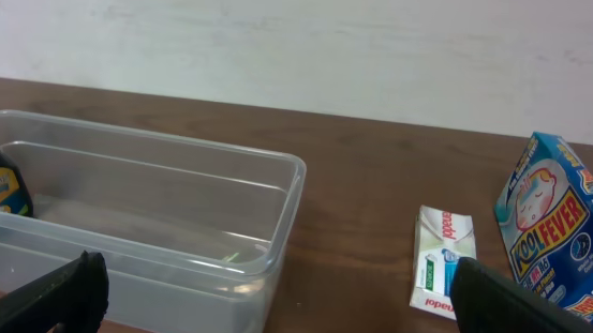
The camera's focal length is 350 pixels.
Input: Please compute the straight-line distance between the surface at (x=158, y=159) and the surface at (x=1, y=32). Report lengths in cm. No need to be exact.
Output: roughly 59cm
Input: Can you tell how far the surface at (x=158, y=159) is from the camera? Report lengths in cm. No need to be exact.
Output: roughly 32cm
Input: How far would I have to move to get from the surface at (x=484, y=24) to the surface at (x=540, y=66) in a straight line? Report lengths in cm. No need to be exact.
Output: roughly 11cm
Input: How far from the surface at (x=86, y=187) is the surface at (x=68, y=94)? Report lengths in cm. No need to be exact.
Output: roughly 37cm
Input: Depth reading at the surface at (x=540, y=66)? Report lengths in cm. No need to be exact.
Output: roughly 54cm
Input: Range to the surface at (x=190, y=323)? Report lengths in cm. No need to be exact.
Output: roughly 24cm
